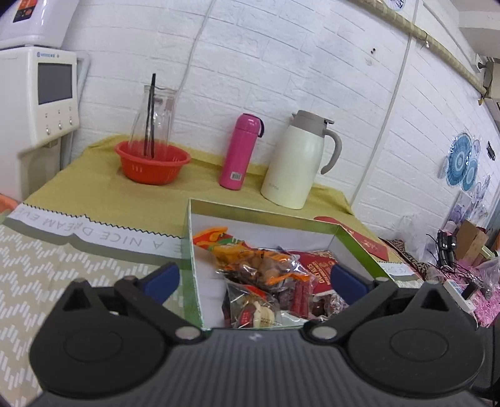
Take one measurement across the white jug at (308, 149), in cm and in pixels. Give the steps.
True size ≈ 26.1 cm
Edge pixels: (277, 204), (326, 119)
Size in the image = √((326 - 277)² + (204 - 119)²) = 98 px
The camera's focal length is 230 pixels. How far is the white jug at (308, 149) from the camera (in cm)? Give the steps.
Distance from the camera = focal length · true size / size in the image = 230 · 26.1 / 98 = 61.3 cm
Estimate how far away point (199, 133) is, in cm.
59.8
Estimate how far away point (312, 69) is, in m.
0.579
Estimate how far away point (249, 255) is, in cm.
26.2
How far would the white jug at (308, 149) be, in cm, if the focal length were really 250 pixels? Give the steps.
Distance from the camera = focal length · true size / size in the image = 250 · 26.1 / 98 = 66.6 cm
